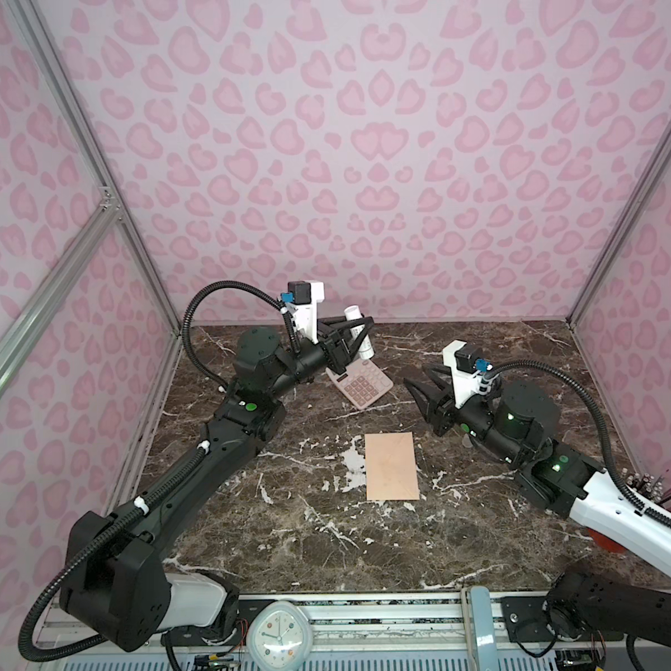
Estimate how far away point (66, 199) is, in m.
0.818
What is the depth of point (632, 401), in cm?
103.9
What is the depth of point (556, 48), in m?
0.769
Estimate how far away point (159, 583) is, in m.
0.433
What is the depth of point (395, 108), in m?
0.845
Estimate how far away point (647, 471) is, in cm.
97.8
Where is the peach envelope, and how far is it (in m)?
(392, 473), 0.929 m
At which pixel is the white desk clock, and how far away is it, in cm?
(280, 638), 70.4 cm
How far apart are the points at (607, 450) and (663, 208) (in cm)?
73.6
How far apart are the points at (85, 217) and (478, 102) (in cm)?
84.2
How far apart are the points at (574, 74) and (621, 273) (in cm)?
49.7
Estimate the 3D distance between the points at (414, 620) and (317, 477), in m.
0.329
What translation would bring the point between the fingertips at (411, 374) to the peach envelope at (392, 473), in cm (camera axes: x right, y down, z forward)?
-1.0, 23.1, 24.0
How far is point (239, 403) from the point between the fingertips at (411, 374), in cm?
27.8
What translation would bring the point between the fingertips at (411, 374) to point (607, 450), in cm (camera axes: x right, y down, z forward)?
19.0, 7.7, -21.8
